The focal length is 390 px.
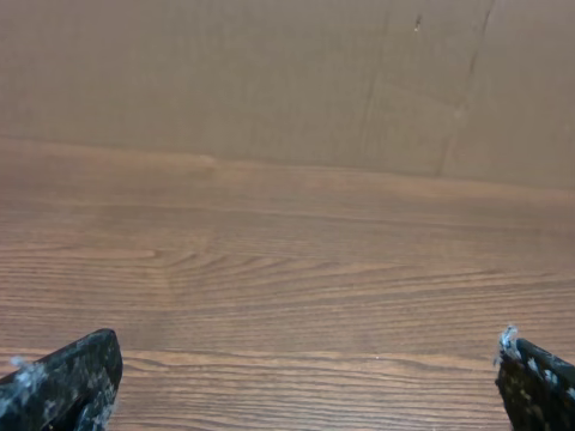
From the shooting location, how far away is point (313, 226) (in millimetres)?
463

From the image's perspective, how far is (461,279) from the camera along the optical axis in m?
0.40

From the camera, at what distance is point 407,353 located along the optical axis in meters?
0.31

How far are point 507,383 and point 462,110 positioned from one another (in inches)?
23.00

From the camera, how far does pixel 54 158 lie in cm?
54.6

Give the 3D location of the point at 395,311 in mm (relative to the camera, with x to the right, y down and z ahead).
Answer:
(100, 88, 349)

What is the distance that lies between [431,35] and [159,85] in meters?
0.39

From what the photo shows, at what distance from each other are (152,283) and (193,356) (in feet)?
0.30

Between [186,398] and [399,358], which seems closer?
[186,398]

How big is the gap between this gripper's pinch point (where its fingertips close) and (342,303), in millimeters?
267

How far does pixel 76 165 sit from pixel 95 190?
7.9 centimetres

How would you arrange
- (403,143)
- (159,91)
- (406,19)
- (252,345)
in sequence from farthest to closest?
(403,143), (159,91), (406,19), (252,345)

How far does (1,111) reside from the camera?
0.58 meters

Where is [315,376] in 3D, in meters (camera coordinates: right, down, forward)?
(0.021, 0.118, 0.285)

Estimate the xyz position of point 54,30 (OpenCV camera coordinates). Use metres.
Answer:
(-0.302, -0.241, 0.526)

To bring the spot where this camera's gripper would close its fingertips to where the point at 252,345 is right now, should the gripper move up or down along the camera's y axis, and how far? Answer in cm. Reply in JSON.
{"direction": "down", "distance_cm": 6.7}

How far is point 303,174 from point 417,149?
0.19m

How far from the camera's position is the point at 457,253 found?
443mm

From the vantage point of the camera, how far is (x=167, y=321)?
318 millimetres

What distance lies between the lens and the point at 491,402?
10.85 inches

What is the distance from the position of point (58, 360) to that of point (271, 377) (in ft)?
0.74

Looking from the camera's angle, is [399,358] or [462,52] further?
[462,52]

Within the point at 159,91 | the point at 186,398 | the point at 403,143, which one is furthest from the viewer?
the point at 403,143

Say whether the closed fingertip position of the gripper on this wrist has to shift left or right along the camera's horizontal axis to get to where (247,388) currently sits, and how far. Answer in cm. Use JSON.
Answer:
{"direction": "left", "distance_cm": 3.4}

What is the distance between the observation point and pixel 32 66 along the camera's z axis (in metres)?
0.55

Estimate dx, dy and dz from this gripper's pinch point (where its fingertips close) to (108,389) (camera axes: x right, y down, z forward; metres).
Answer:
(-0.048, 0.007, -0.002)

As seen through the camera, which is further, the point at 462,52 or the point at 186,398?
the point at 462,52
